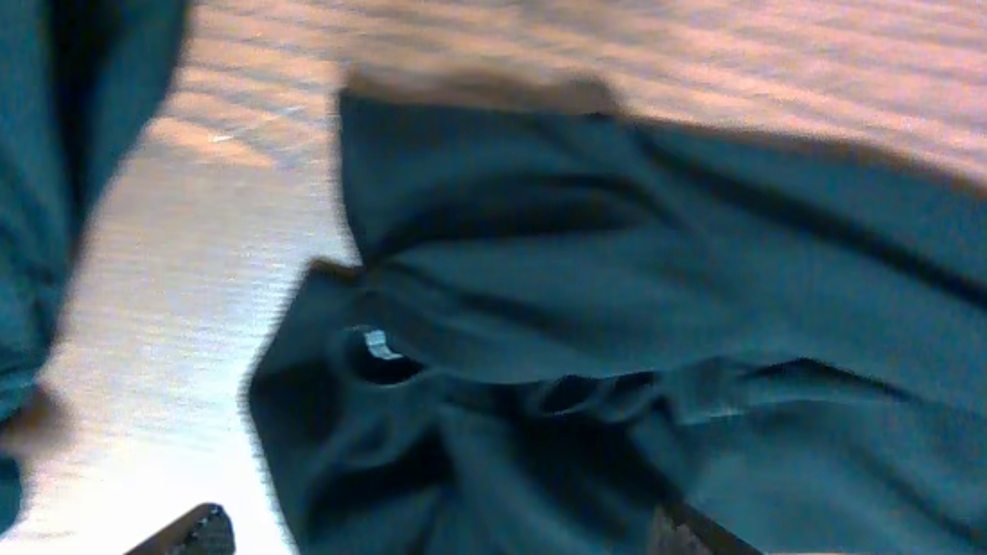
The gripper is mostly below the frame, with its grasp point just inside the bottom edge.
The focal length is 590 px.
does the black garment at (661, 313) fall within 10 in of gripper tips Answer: Yes
